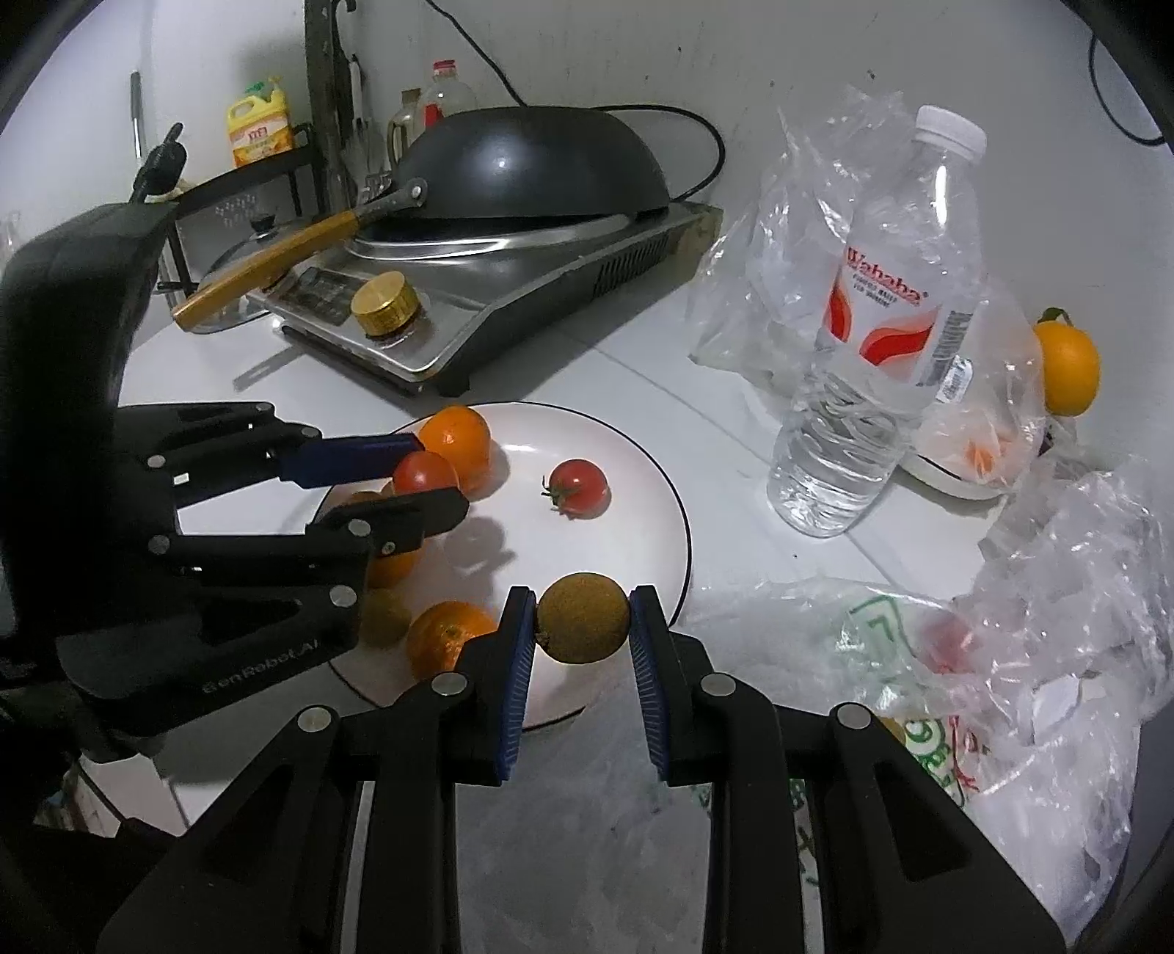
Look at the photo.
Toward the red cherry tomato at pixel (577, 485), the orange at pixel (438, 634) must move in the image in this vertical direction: up.
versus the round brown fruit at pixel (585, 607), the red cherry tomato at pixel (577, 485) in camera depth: farther
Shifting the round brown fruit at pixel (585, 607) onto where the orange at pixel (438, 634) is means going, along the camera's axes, 0.052 metres left, 0.023 metres down and 0.040 metres forward.
